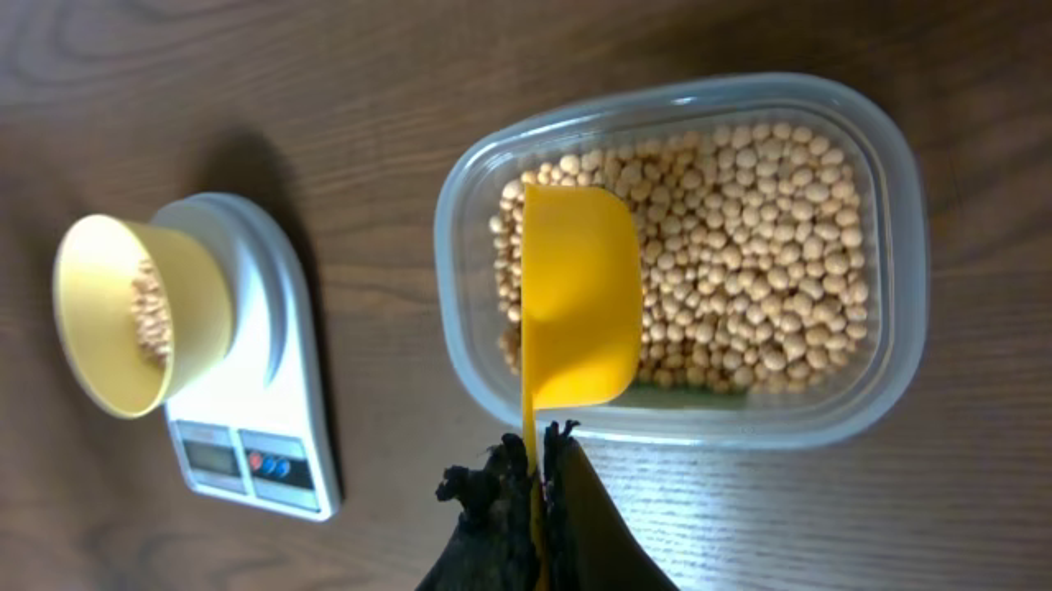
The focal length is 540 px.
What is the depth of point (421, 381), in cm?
31.8
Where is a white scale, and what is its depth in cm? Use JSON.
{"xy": [247, 416], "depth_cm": 36.0}
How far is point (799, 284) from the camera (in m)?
0.178
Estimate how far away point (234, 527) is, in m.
0.422
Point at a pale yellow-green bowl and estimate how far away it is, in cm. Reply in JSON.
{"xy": [107, 243], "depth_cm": 32.4}
